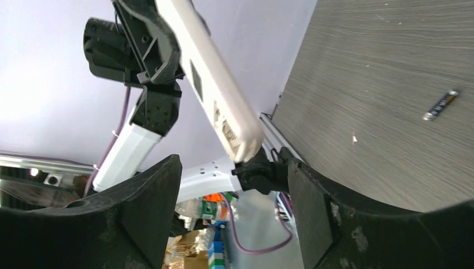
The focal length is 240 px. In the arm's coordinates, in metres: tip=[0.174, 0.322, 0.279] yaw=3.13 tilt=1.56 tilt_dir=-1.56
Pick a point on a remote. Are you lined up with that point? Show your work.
Remote: pixel (208, 79)
Spot straight below the gripper: (237, 163)
Offset right in the picture: about 0.033 m (as if seen from straight overhead; perspective puts the point's pixel left of the landing spot)
Offset up in the picture: about 0.028 m
Picture right, in the arm's axes = (cos(yaw), sin(yaw)) = (cos(3.13), sin(3.13)) = (-1.000, 0.012)
Picture up, in the arm's axes = (-sin(yaw), cos(yaw)) = (-0.012, -1.000)
Move = offset right * picture right + offset up * picture up = 0.033 * (-1.000, 0.012) + 0.028 * (-0.012, -1.000) = (-0.033, -0.028) m
New position = tip + move = (0.174, 0.322) + (-0.033, -0.028) = (0.141, 0.294) m
Length of the move = sqrt((-0.033)^2 + (-0.028)^2) = 0.043 m
Lined up (within 0.02 m)? 0.043 >= 0.02, so no
